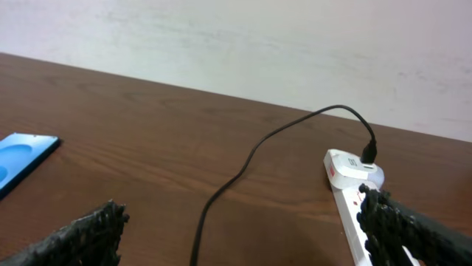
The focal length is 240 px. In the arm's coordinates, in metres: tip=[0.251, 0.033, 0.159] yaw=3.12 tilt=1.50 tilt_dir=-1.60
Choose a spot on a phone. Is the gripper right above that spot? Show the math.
Phone: pixel (25, 148)
Spot straight below the gripper: below the image
Gap right in the image ≈ -0.284 m
Gap up in the image ≈ 0.220 m
Image right, in the arm's axes = (cos(yaw), sin(yaw)) = (cos(3.12), sin(3.12)) = (-1.000, 0.022)
Image up, in the arm's axes = (-sin(yaw), cos(yaw)) = (-0.022, -1.000)
Move = gap right × image right + gap up × image up = -0.284 × (-1.000, 0.022) + 0.220 × (-0.022, -1.000) = (0.279, -0.226) m
New position = tip + move = (0.251, 0.033) + (0.279, -0.226) = (0.530, -0.193) m
Length of the move = √(0.279² + (-0.226)²) = 0.359 m
Lined up (within 0.02 m)? 0.359 ≥ 0.02, so no
